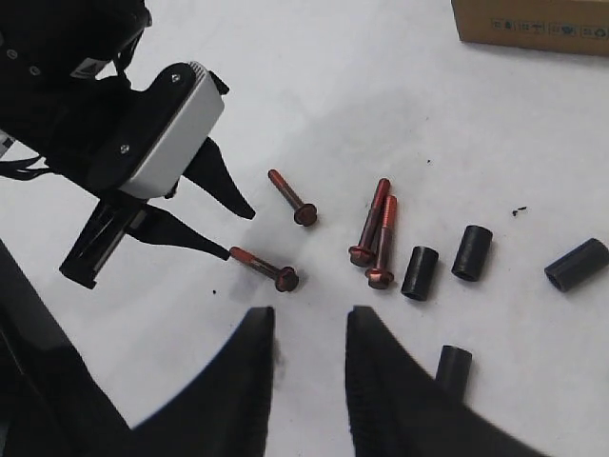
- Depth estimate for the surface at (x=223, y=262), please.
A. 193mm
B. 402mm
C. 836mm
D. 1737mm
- B
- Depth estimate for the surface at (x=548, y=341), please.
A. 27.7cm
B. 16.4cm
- A
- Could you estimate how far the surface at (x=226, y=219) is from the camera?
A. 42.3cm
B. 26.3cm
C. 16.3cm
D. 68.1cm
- A
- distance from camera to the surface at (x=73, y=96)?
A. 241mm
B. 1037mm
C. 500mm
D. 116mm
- A
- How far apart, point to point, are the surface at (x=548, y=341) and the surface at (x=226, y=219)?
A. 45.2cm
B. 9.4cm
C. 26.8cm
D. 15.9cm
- C
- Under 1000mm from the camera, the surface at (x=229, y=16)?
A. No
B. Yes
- B
